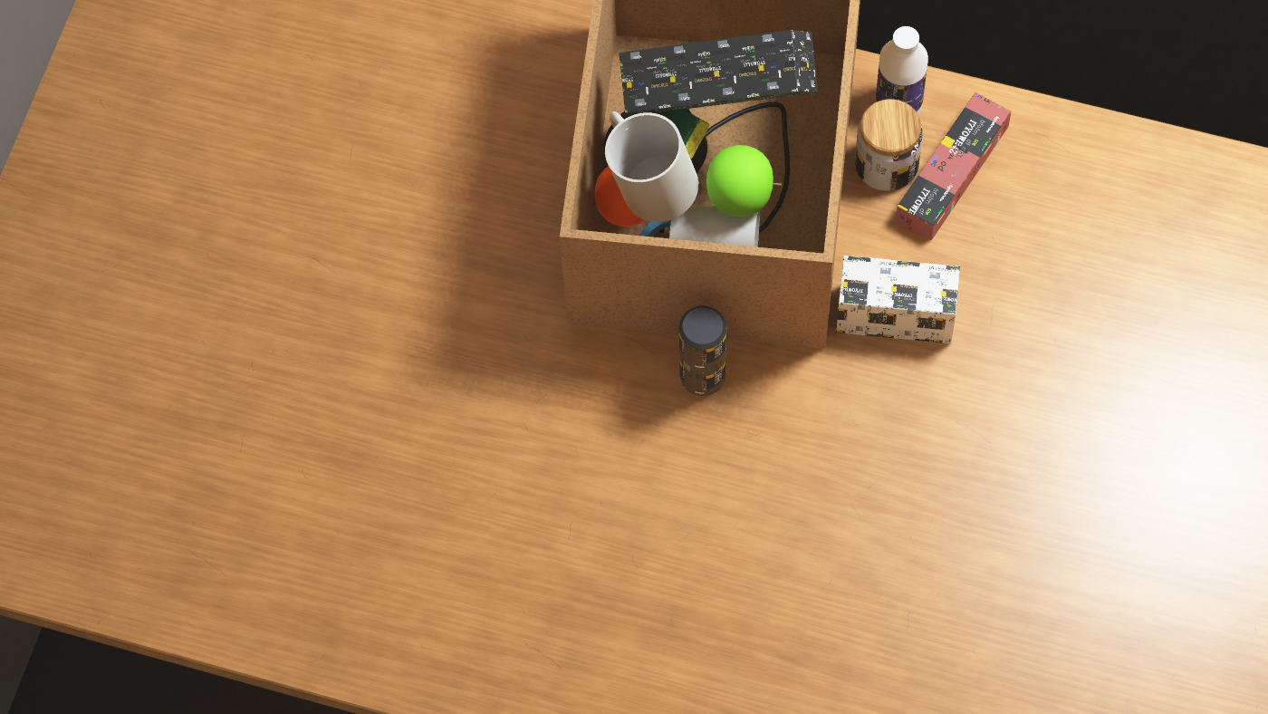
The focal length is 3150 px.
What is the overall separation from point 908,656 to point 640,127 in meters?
0.66

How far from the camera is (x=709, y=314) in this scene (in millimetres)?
3499

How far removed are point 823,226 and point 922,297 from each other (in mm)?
185

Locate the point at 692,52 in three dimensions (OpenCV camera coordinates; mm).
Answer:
(66, -342, 3532)

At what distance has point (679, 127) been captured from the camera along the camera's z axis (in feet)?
11.78

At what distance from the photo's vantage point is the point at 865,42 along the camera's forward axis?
4313 mm

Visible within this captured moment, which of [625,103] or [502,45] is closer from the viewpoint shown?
[625,103]

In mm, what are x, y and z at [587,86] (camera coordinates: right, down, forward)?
(-52, -303, 3527)

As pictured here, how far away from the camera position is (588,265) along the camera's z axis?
3505 millimetres

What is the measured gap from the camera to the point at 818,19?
3720mm

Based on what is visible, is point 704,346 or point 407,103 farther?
point 407,103

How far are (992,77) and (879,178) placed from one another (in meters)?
0.67

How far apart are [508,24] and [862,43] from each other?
2.243 ft

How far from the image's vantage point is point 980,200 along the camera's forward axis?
12.152 feet

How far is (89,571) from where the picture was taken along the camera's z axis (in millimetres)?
3528

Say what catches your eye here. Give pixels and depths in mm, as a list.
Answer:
- can (703, 351): 3491 mm
- jar (888, 145): 3627 mm

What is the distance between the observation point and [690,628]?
3485 mm
